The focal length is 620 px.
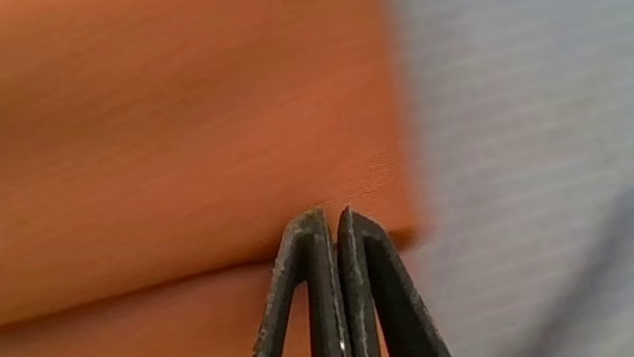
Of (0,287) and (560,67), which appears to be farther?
(560,67)

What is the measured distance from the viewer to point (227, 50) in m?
0.170

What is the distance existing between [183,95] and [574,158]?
0.427 ft

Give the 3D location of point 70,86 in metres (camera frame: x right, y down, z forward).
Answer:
(-0.066, -0.024, 0.162)

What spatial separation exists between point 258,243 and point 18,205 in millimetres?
66

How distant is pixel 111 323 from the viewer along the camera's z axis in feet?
0.564

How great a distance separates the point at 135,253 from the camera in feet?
0.546

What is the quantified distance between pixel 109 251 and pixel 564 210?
147 millimetres

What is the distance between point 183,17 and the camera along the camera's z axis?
16.7cm

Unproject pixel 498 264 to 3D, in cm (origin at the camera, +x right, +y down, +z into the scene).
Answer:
(6.1, 3.0, 21.2)

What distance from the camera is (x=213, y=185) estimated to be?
17.1cm

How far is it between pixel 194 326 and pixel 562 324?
4.87 inches

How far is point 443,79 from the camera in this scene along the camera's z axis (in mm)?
217

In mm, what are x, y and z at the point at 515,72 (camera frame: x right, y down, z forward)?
(66, -35, 215)

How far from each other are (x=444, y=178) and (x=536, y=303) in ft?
0.172

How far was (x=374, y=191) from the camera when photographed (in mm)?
178

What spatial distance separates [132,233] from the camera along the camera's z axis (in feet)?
0.545

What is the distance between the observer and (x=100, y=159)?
0.167 meters

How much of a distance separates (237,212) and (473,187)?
8.7cm
